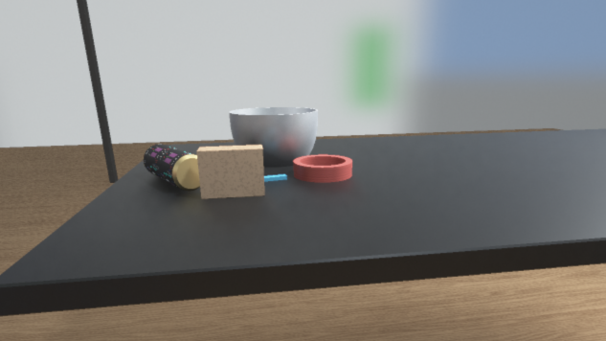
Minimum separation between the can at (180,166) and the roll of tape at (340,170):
14 centimeters
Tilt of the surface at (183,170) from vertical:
0 degrees
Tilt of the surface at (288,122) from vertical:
1 degree
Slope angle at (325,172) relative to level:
89 degrees
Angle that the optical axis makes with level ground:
14 degrees
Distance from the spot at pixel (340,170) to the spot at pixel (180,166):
24 centimeters
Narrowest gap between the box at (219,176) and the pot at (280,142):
12 centimeters
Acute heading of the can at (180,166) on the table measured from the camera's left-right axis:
50 degrees
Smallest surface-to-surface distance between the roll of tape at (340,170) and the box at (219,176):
8 centimeters
